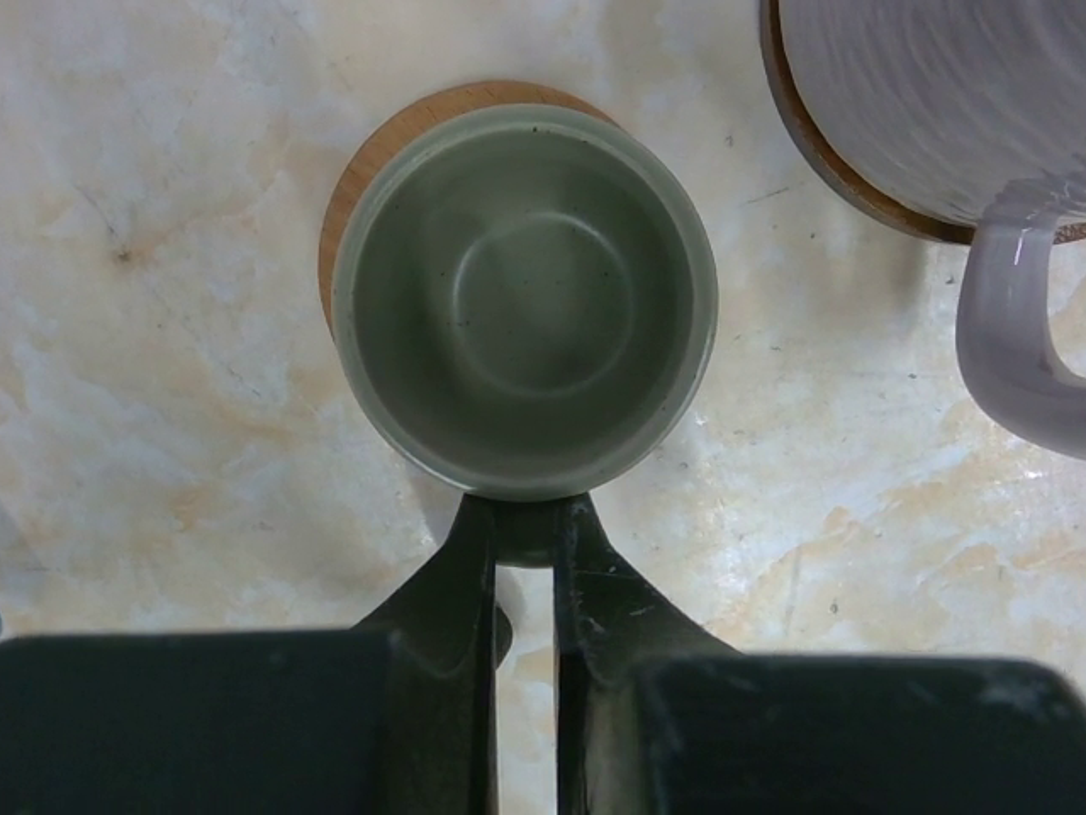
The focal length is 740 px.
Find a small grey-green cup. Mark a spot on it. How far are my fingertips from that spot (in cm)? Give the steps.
Where the fingertips would meet: at (533, 503), depth ≈ 14.9 cm
Small grey-green cup: at (523, 284), depth ≈ 14.5 cm
Ahead = object depth - fingertip depth = 14.5 - 14.9 = -0.4 cm
Right of the fingertips ≈ -0.2 cm
Down from the fingertips ≈ -4.4 cm
Distance = √(ahead² + right² + down²) = √((-0.4)² + (-0.2)² + (-4.4)²) = 4.4 cm
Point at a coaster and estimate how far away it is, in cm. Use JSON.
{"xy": [842, 179], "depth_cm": 16.1}
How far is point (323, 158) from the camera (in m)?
0.183
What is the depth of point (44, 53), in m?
0.185
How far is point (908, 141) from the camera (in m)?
0.126
